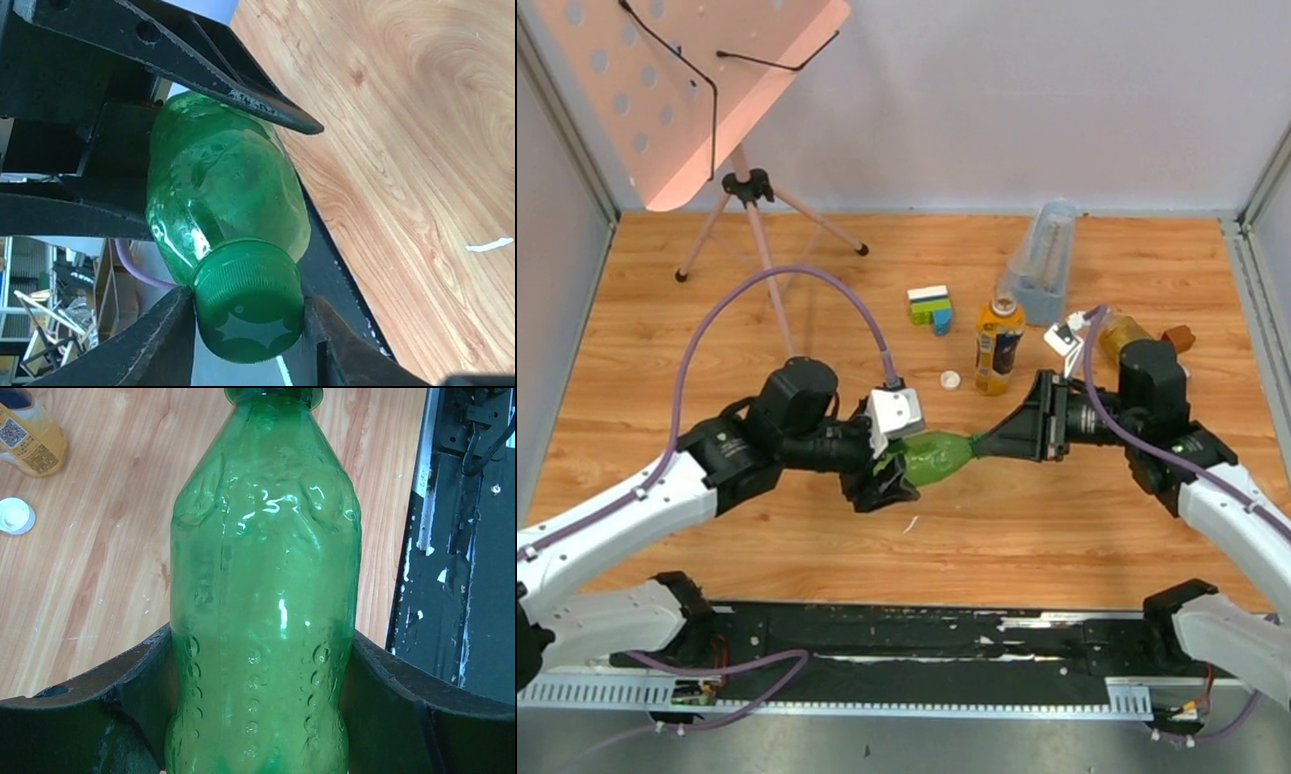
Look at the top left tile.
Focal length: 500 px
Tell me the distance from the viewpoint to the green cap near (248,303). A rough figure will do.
Roughly 0.13 m from the viewpoint.
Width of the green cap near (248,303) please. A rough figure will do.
I'd say 0.03 m.
